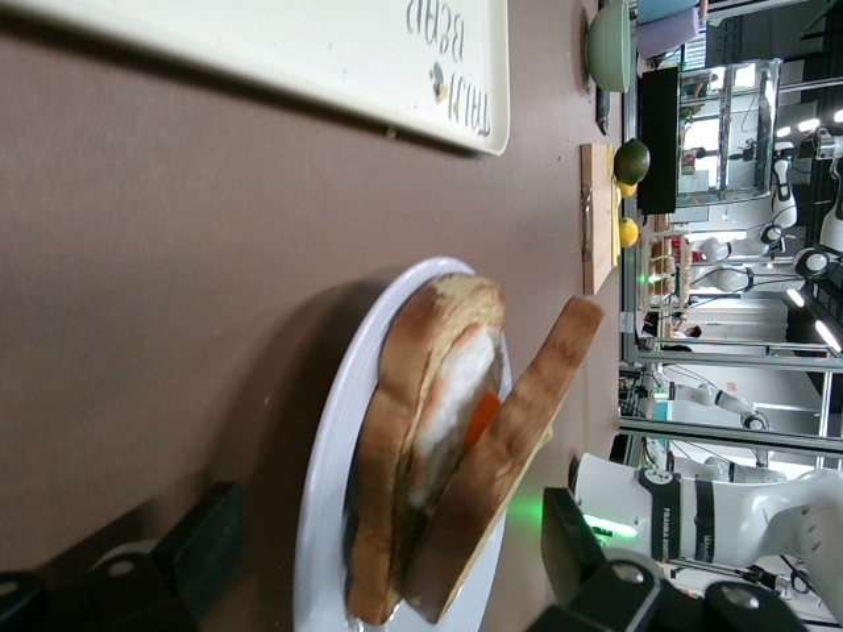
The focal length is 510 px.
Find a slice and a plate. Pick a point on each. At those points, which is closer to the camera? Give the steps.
Slice: pixel (440, 335), depth ≈ 19.8 cm
Plate: pixel (323, 543), depth ≈ 16.6 cm
Compare the depths: 16.6 < 19.8
Closer to the camera: plate
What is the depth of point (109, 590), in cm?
9.8
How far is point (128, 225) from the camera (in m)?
0.135
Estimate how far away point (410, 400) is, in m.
0.193
